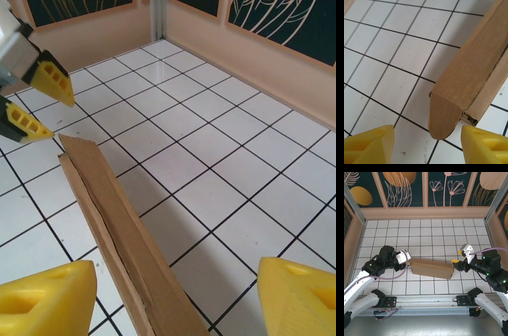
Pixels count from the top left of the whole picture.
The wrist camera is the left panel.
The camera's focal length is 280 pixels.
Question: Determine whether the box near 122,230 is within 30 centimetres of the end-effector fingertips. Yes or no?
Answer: Yes

